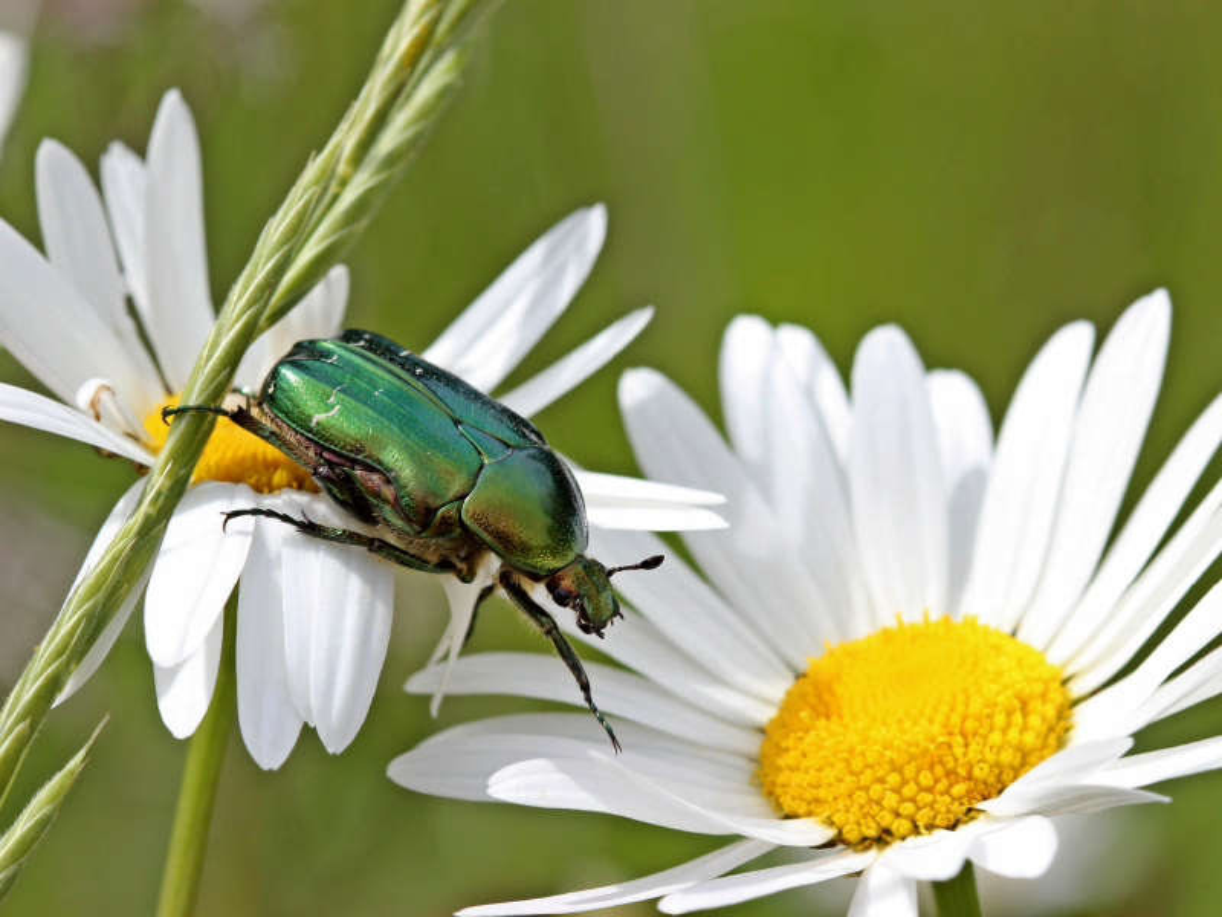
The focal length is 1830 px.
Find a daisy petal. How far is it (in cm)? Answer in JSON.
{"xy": [1102, 459], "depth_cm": 8.1}
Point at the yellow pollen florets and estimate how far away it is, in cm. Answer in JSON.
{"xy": [912, 728], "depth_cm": 7.4}
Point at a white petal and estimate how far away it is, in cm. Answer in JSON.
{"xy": [553, 738], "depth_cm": 7.4}
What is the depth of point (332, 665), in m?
0.07
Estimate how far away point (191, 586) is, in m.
0.07
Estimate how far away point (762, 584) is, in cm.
8.7
